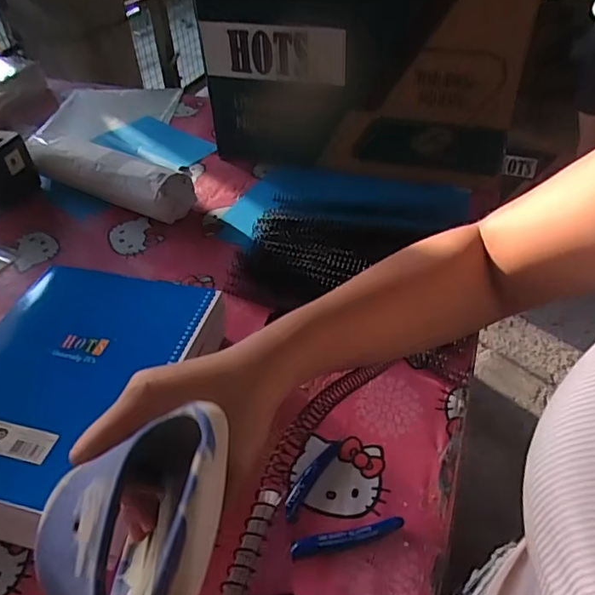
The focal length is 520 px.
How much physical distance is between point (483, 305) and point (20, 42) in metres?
2.475

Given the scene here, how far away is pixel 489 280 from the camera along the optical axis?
32.9cm

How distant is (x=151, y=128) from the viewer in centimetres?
98.4

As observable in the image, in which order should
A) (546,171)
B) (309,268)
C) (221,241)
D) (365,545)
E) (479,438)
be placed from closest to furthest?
(365,545), (309,268), (221,241), (479,438), (546,171)

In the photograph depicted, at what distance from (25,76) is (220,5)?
576mm

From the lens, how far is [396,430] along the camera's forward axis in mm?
485

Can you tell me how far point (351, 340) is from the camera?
31.4cm

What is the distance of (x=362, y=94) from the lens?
800 mm

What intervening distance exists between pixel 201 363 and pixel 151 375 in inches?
1.00

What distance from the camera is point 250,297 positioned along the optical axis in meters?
0.632

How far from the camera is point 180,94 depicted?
106.7 centimetres

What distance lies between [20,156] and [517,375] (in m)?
1.441

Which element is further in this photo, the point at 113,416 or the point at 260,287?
the point at 260,287

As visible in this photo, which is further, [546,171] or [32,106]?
[546,171]

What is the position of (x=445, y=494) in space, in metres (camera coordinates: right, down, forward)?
(0.124, 0.164, 0.438)

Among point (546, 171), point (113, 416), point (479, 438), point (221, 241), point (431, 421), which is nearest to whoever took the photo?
point (113, 416)

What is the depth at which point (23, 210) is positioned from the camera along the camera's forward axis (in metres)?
0.776

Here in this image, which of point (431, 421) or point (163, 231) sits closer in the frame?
point (431, 421)

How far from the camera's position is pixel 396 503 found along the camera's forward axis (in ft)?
1.426

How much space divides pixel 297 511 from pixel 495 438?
111.4 cm

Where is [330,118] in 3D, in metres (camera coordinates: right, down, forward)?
(0.053, -0.288, 0.836)

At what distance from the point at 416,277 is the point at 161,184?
48.4 centimetres

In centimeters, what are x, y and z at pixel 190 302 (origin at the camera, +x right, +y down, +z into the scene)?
(-11.1, 0.5, 54.1)
